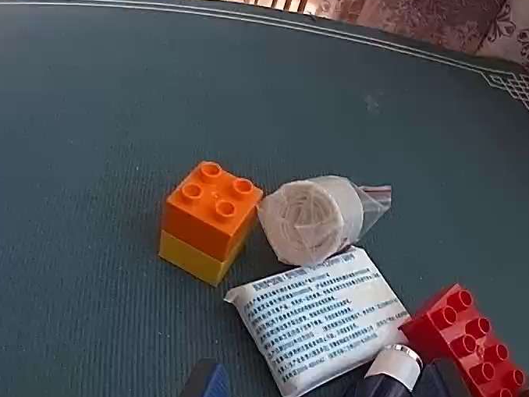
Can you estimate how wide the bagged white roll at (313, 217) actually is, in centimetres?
Approximately 3.5cm
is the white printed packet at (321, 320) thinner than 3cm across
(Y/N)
N
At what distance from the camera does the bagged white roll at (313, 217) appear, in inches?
Approximately 8.3in
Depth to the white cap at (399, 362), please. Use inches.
Approximately 7.5in
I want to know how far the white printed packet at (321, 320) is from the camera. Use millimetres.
Approximately 200mm
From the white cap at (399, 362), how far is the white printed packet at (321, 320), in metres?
Approximately 0.037m
